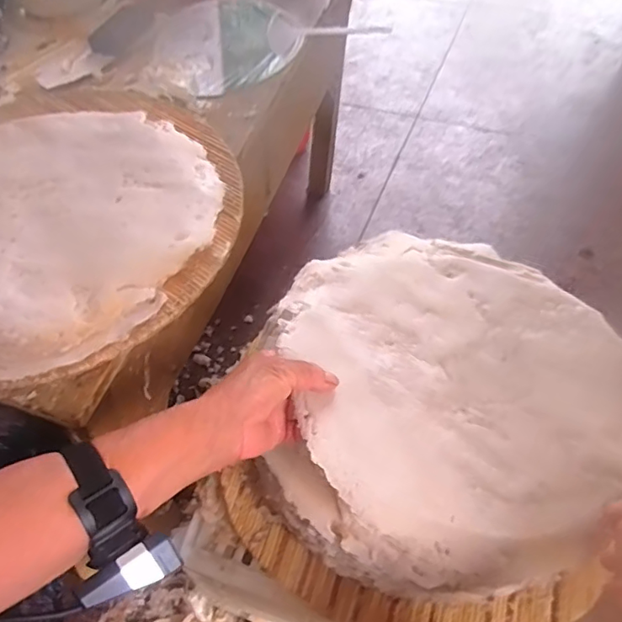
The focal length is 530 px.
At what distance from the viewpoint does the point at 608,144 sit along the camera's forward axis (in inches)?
56.66

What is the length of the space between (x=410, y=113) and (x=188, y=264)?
111.1cm

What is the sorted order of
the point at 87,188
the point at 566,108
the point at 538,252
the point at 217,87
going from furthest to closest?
the point at 566,108 → the point at 538,252 → the point at 217,87 → the point at 87,188

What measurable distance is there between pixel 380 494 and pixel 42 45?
72.5 centimetres

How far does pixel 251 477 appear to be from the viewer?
1.887ft

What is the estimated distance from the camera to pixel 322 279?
0.535 m

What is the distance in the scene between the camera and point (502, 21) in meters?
1.646

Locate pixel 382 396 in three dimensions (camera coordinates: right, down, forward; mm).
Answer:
(59, 75, 462)

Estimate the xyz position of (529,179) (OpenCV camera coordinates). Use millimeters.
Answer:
(481, -280, 1345)

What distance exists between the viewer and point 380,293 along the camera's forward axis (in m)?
0.546

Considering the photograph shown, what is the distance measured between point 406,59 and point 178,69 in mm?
1030

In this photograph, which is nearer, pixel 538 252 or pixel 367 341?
pixel 367 341

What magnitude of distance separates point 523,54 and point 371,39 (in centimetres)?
38.2

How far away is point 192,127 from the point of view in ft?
2.092

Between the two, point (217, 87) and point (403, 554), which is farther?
point (217, 87)

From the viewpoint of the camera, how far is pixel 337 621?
0.494 metres

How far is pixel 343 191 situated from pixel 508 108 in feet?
1.591

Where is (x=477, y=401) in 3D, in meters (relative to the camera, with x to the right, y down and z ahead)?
(0.148, 0.086, 0.501)

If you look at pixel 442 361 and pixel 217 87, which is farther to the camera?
pixel 217 87

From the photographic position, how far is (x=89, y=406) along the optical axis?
0.429 metres

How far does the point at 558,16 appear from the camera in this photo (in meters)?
1.662

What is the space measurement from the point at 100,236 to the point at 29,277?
0.078 meters

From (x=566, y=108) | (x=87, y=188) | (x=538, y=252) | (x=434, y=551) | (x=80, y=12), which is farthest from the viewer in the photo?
(x=566, y=108)
